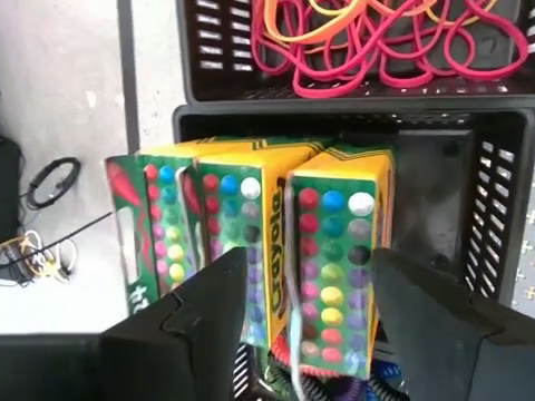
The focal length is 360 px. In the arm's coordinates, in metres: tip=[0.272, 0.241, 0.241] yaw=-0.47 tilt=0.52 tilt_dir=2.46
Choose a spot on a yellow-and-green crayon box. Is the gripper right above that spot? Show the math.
Yellow-and-green crayon box: pixel (341, 184)
Going straight down, the gripper lands at: (323, 257)
Gap right in the image ≈ 0.005 m
Gap up in the image ≈ 0.024 m
Image right, in the arm's axes = (cos(yaw), sin(yaw)) = (cos(-0.47), sin(-0.47)) = (0.892, -0.453)
Image up, in the arm's axes = (-sin(yaw), cos(yaw)) = (0.453, 0.892)
Move = gap right · image right + gap up · image up = 0.005 · (0.892, -0.453) + 0.024 · (0.453, 0.892) = (0.015, 0.019) m
Target = tip + move = (0.272, 0.241) + (0.015, 0.019) = (0.287, 0.260) m
Length of the move = √(0.015² + 0.019²) = 0.024 m
Lined up (within 0.02 m)? 0.024 ≥ 0.02, so no
